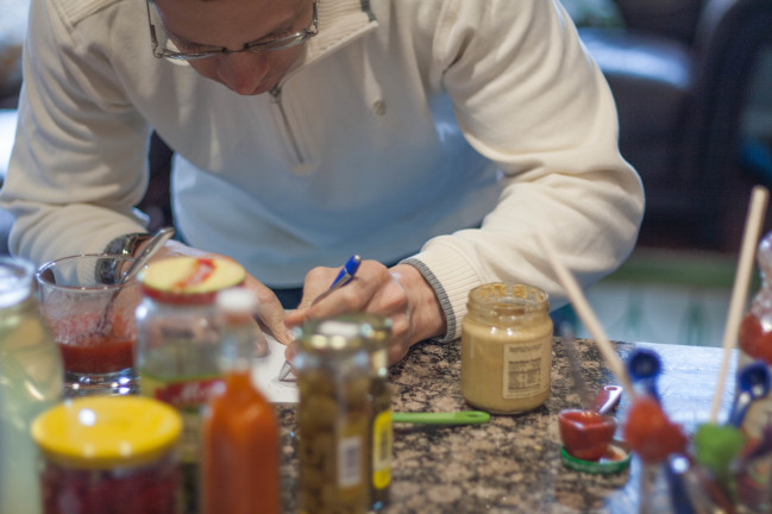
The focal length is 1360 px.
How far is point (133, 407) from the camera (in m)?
0.84
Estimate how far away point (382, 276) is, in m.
1.19
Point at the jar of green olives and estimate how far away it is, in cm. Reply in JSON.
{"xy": [378, 405], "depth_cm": 90.2}
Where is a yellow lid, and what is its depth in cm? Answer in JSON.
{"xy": [106, 432], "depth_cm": 81.0}
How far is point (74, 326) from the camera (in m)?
1.11
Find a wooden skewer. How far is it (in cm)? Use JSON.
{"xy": [741, 286], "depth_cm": 92.5}
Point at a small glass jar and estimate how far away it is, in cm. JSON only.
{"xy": [506, 348], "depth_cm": 104.7}
